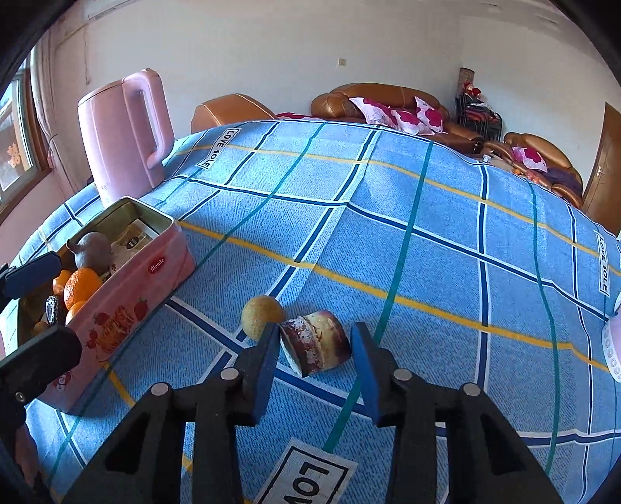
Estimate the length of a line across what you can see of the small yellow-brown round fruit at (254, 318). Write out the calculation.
Physical size ≈ 2.7 cm
Edge pixels: (242, 328), (278, 301)
Size in the image = √((278 - 242)² + (328 - 301)²) = 45 px
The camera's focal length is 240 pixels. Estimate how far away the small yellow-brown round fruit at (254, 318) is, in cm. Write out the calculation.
Depth = focal length × physical size / size in the image = 240 × 2.7 / 45 = 14.4 cm
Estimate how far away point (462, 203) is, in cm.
21.8
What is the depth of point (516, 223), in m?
0.19
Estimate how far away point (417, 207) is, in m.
0.22
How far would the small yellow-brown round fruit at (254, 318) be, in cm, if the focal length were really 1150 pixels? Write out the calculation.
Depth = focal length × physical size / size in the image = 1150 × 2.7 / 45 = 69.0 cm
